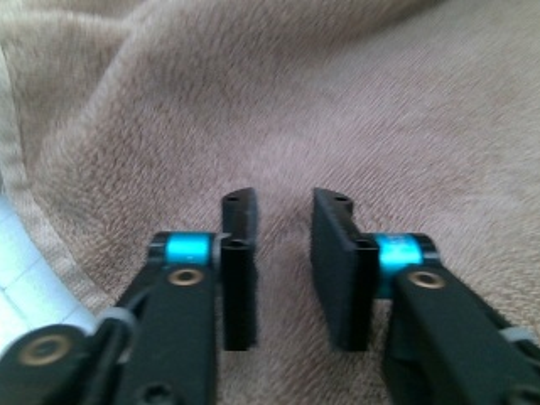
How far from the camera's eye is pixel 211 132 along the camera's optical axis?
13.7 centimetres

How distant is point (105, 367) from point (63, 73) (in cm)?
10.3

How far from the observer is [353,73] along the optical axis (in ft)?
0.534

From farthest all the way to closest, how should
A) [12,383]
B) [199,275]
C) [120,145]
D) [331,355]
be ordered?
1. [120,145]
2. [331,355]
3. [199,275]
4. [12,383]

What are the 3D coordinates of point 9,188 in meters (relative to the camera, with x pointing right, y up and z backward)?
(-0.077, 0.004, -0.103)

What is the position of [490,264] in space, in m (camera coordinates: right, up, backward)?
(0.070, -0.020, -0.120)

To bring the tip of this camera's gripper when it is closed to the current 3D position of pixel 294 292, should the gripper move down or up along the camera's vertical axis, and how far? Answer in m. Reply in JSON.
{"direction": "down", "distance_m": 0.021}

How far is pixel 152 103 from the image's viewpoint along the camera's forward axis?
0.414 feet

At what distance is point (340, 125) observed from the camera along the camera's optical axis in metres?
0.150

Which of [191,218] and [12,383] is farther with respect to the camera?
[191,218]

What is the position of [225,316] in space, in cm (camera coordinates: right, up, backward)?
(-1.0, -2.5, -7.9)

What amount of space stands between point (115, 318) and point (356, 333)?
4.9 centimetres

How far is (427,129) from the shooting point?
0.149 m

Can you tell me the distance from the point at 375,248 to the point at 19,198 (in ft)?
0.327

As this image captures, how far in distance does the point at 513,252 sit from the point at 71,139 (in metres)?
0.146

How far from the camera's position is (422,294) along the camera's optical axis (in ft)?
0.223

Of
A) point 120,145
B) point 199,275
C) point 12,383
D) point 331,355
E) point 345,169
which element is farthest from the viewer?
point 345,169

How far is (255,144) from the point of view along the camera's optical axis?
0.142 meters

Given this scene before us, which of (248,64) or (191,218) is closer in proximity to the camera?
(191,218)

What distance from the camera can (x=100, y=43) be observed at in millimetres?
130

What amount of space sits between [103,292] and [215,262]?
3.5 cm

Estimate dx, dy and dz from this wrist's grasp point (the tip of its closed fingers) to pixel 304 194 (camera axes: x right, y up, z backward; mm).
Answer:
(9, 10, -18)

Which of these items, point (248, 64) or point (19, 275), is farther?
point (248, 64)

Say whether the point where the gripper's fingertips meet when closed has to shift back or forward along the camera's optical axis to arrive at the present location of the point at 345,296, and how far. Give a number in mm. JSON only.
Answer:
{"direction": "back", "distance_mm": 36}

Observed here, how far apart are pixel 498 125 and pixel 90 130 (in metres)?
0.153

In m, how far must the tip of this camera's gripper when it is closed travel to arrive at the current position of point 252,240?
0.031

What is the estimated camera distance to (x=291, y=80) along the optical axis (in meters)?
0.154
